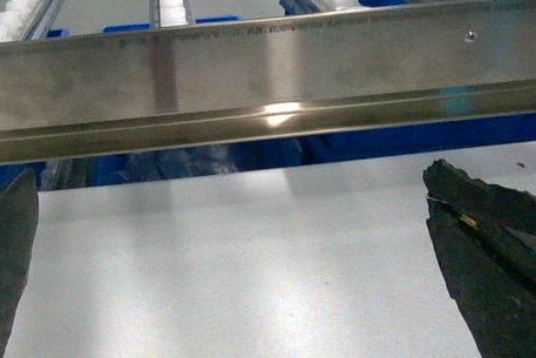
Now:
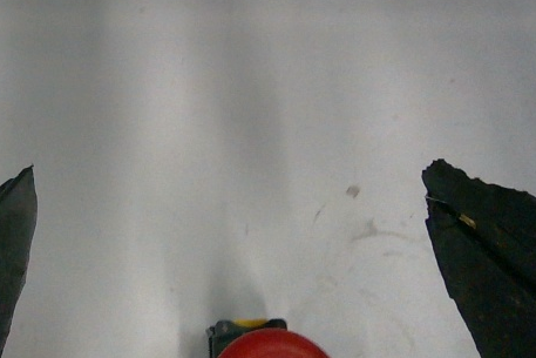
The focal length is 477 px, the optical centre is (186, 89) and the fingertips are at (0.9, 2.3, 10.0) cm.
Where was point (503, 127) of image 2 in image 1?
[365, 313]
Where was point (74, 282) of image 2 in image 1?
out of view
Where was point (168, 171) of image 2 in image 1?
out of view
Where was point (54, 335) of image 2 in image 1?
out of view
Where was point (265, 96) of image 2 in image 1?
[198, 309]
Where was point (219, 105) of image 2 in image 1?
[166, 319]
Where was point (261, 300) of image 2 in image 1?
out of view
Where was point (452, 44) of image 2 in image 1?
[325, 255]
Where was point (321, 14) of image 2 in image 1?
[236, 243]
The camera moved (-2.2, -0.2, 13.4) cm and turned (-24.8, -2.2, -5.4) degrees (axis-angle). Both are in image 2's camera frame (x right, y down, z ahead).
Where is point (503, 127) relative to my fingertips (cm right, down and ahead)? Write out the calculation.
Match in image 1: (365, 313)
Lens distortion: small
Corrected for the turn = (365, 313) rotated by (24.8, 2.2, 5.4) degrees = (356, 108)
Shift in x = 356 - 503 = -147 px
Pixels from centre = 356 - 186 = 170 px
Depth = (focal length * move right - pixels from centre * move ahead) / shift = (477 * (-2.2) - 170 * 13.4) / (-147) = (-1049.4 - 2278) / (-147) = -3327.4 / (-147) = 22.6 cm
Right of the camera = (x - centre x) * depth / focal length = (503 - 186) * 22.6 / 477 = 15.0 cm
Down from the camera = (y - centre y) * depth / focal length = (127 - 89) * 22.6 / 477 = 1.8 cm
From the fingertips = (right, down, depth) - fingertips = (15.0, 1.8, 22.6) - (0.9, 2.3, 10.0) = (14.1, -0.5, 12.6) cm
Between the fingers? no
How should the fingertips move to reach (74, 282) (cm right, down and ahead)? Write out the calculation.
Match in image 1: out of view, so can't triangulate
Estimated depth ~ 19.5 cm
Right of the camera = (x - centre x) * depth / focal length = (74 - 186) * 19.5 / 477 = -4.6 cm
Down from the camera = (y - centre y) * depth / focal length = (282 - 89) * 19.5 / 477 = 7.9 cm
From the fingertips = (right, down, depth) - fingertips = (-4.6, 7.9, 19.5) - (0.9, 2.3, 10.0) = (-5.5, 5.6, 9.5) cm
Between the fingers? no
